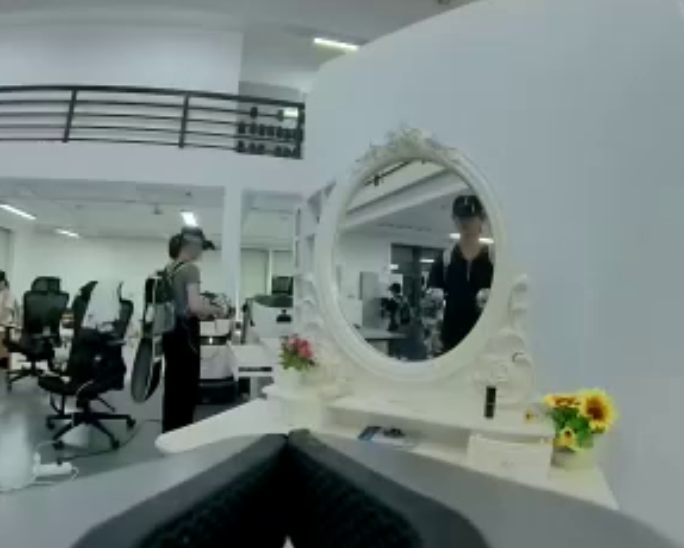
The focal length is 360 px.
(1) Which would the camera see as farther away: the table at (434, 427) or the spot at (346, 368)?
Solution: I'd go with the spot at (346, 368).
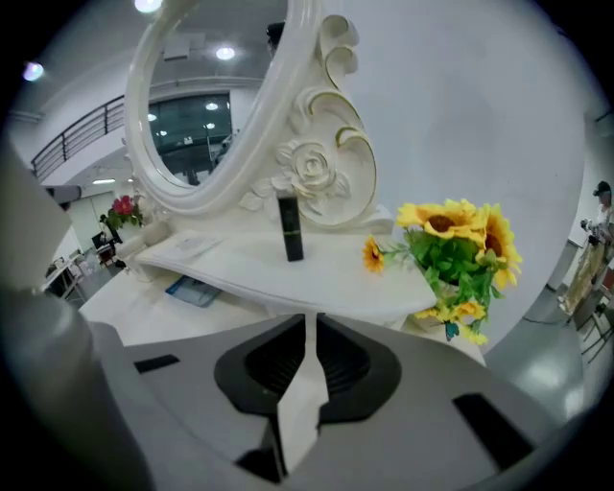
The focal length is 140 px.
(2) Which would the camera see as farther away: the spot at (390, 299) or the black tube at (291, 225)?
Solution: I'd go with the black tube at (291, 225).
